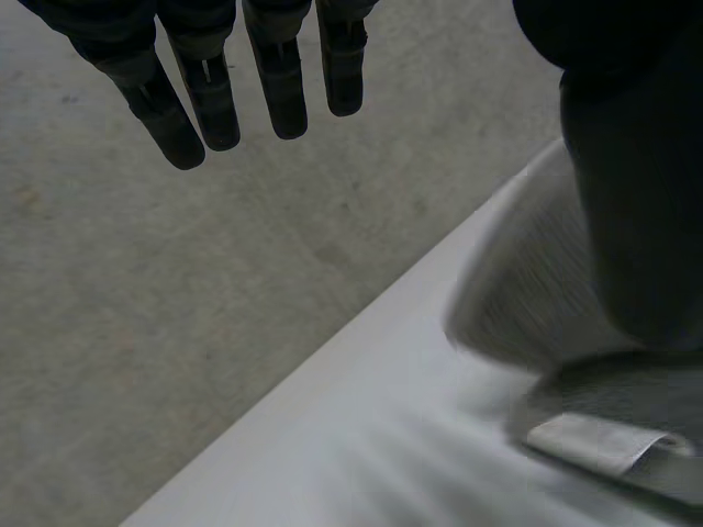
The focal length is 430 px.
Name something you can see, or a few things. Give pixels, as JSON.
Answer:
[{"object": "towel", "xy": [527, 286]}]

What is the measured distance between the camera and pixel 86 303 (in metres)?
0.567

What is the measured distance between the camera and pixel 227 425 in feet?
2.039

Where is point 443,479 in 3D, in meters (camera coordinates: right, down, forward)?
(0.059, 0.138, 0.278)

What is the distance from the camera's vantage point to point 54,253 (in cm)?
55.6

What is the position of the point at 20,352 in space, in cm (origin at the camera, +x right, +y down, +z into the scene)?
(-41.9, 10.9, 53.9)

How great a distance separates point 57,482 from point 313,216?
0.495 metres

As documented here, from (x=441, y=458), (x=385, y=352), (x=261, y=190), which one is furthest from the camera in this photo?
(x=261, y=190)

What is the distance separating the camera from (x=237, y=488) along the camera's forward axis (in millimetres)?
438

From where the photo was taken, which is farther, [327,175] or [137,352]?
[327,175]

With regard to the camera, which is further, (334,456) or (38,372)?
(38,372)

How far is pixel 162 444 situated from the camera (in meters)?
0.592

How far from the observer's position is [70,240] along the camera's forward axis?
56.4cm

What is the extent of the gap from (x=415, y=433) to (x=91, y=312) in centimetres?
46.4

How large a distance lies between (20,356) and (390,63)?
0.702 m

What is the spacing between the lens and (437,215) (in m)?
0.762

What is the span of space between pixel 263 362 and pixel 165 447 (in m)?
0.173

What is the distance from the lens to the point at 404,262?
735 mm
